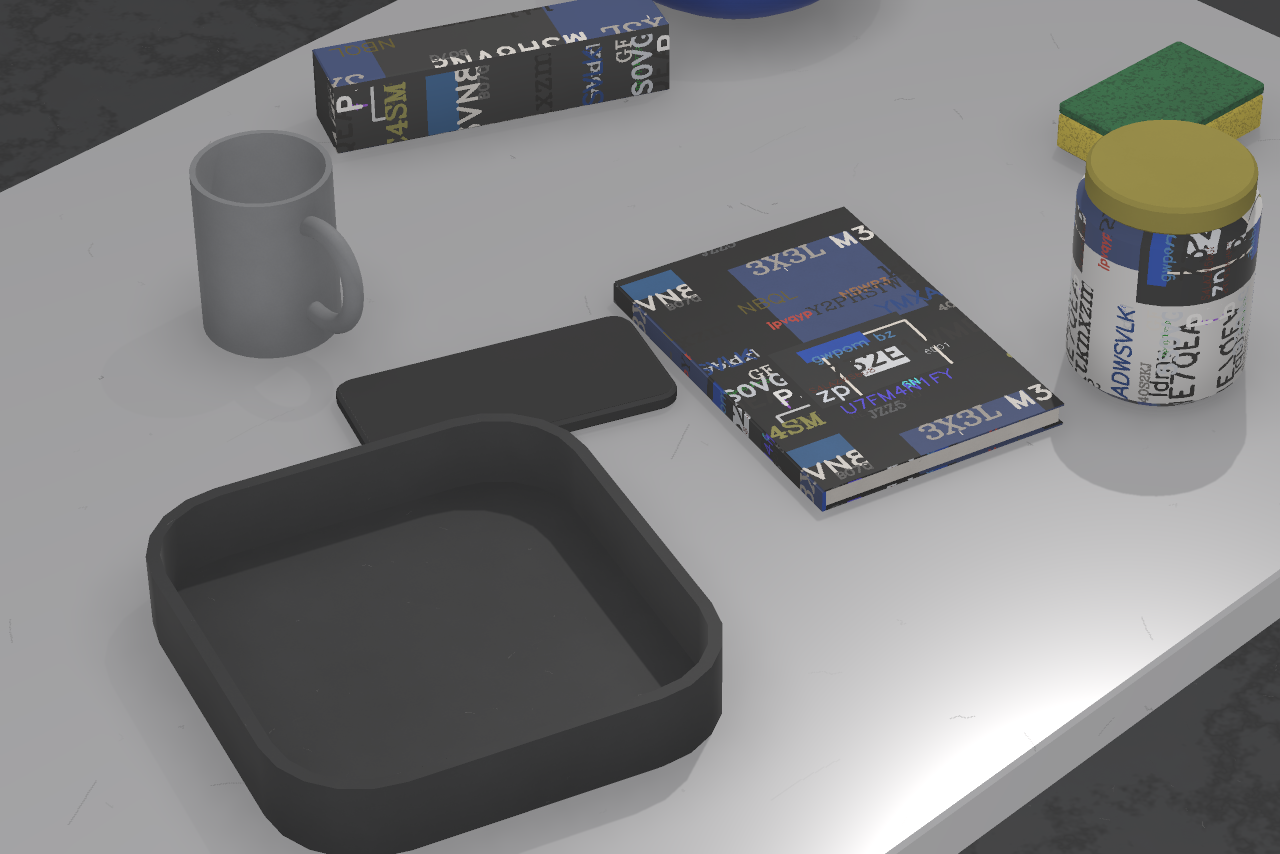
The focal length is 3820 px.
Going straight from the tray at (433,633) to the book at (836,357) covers 0.27 m.
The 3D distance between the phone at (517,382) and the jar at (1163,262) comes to 0.31 m.
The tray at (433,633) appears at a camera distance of 1.67 m.
